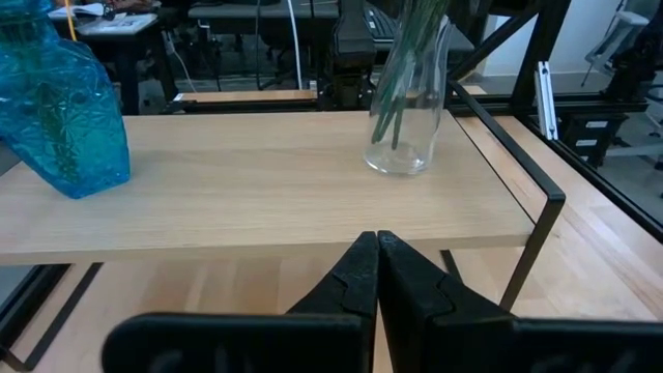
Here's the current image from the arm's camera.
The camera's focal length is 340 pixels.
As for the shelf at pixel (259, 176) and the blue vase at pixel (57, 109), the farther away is the shelf.
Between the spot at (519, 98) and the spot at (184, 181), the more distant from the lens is the spot at (519, 98).
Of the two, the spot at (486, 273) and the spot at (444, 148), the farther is the spot at (486, 273).
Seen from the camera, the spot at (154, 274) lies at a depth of 37.6 centimetres.
